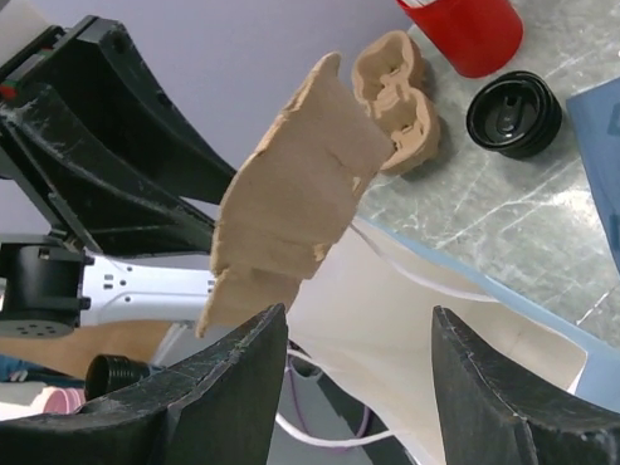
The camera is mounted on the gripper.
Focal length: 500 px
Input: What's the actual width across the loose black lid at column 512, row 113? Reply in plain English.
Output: Width-wise, the loose black lid at column 512, row 113 comes in at 9.5 cm.
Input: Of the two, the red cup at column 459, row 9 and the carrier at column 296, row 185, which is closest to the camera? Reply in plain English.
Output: From the camera's viewpoint, the closer of the red cup at column 459, row 9 and the carrier at column 296, row 185 is the carrier.
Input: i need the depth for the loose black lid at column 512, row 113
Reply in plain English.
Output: The camera sees the loose black lid at column 512, row 113 at a depth of 56.0 cm.
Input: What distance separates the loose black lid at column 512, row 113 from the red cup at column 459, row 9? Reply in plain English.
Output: The distance of the loose black lid at column 512, row 113 from the red cup at column 459, row 9 is about 13.8 cm.
